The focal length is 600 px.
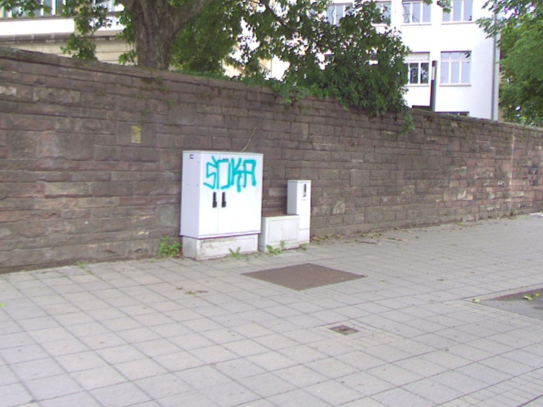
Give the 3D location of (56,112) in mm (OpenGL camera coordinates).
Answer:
(-2402, 974, -6435)

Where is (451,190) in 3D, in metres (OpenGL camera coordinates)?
(3.81, 0.28, -13.25)

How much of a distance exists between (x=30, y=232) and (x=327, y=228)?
524 centimetres

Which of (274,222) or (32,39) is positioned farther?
(32,39)

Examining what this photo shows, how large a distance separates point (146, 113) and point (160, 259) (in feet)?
5.77

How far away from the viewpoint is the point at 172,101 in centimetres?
759

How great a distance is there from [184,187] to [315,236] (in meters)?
2.84

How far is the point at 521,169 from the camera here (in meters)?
16.1

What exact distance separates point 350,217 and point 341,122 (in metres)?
1.62

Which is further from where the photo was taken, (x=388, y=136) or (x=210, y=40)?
(x=210, y=40)

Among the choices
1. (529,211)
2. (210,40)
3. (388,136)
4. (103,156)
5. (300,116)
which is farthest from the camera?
(529,211)

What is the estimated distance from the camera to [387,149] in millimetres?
11402

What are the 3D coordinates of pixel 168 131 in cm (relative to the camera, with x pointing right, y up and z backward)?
(-133, 90, -760)

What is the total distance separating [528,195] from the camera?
1656 cm

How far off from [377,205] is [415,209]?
134cm

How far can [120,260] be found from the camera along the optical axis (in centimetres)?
707

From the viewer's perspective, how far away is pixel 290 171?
939 cm

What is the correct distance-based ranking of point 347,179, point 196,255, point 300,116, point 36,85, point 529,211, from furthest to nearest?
point 529,211 → point 347,179 → point 300,116 → point 196,255 → point 36,85

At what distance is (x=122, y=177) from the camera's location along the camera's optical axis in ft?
23.5

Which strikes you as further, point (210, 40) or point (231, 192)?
point (210, 40)

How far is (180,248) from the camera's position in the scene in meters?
7.82

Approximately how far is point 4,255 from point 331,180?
564 cm

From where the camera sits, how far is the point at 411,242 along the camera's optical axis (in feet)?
32.7
